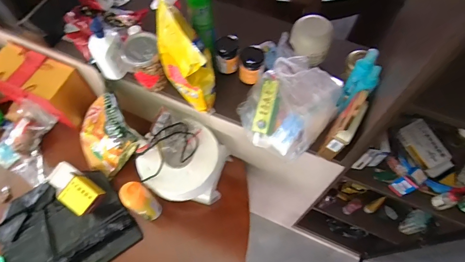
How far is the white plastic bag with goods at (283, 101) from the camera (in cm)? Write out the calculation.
Endpoints: (318, 67), (258, 146)
Real size ≈ 24.7 cm
Apparent size = sqrt((318 - 258)^2 + (146 - 67)^2) = 99 px
Focal length ≈ 320 px
Distance from the camera = focal length * real size / apparent size = 320 * 24.7 / 99 = 79.8 cm
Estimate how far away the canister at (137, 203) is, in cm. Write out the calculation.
Endpoints: (122, 185), (158, 217)
Real size ≈ 13.2 cm
Apparent size = sqrt((158 - 122)^2 + (217 - 185)^2) = 48 px
Distance from the camera = focal length * real size / apparent size = 320 * 13.2 / 48 = 88.0 cm
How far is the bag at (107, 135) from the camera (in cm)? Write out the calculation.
Endpoints: (88, 109), (124, 164)
Real size ≈ 20.2 cm
Apparent size = sqrt((124 - 88)^2 + (164 - 109)^2) = 66 px
Distance from the camera = focal length * real size / apparent size = 320 * 20.2 / 66 = 97.9 cm
